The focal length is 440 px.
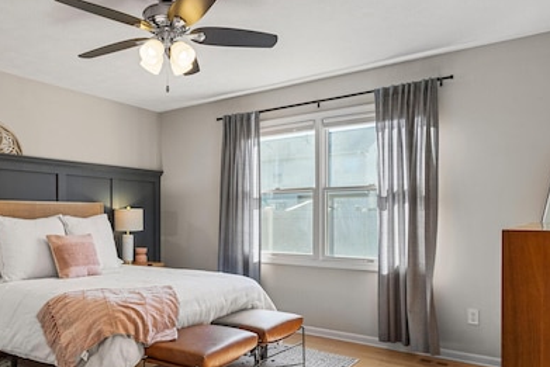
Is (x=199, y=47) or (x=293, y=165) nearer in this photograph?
(x=199, y=47)

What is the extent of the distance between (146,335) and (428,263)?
2451 mm

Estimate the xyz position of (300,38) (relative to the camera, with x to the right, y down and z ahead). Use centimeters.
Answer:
(17, -109, 352)

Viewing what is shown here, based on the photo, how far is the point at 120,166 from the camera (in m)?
5.03

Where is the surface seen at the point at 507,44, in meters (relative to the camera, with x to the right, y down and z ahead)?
(1.74, -1.04, 3.75)

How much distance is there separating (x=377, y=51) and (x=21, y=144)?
131 inches

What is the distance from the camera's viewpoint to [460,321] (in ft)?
12.3

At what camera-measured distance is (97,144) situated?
481 cm

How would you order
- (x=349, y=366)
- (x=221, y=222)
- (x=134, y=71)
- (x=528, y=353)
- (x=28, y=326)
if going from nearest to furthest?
(x=528, y=353), (x=28, y=326), (x=349, y=366), (x=134, y=71), (x=221, y=222)

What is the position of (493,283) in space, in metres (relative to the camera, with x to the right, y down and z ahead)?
(1.70, 0.81, 3.67)

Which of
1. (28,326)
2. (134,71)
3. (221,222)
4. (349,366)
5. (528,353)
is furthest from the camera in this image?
(221,222)

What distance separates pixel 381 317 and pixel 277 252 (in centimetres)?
128

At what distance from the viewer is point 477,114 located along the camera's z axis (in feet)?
12.5

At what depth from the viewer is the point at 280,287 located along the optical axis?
4.60 metres

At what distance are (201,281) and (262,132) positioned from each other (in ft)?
6.92

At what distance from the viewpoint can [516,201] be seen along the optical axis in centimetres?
363

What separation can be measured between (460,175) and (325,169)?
1.21 meters

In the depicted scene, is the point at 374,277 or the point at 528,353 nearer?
the point at 528,353

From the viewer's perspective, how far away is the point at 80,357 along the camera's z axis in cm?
218

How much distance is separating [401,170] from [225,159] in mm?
1889

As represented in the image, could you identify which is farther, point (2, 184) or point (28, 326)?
point (2, 184)

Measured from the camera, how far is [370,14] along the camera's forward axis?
3186 mm

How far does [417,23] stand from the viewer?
3.36 metres
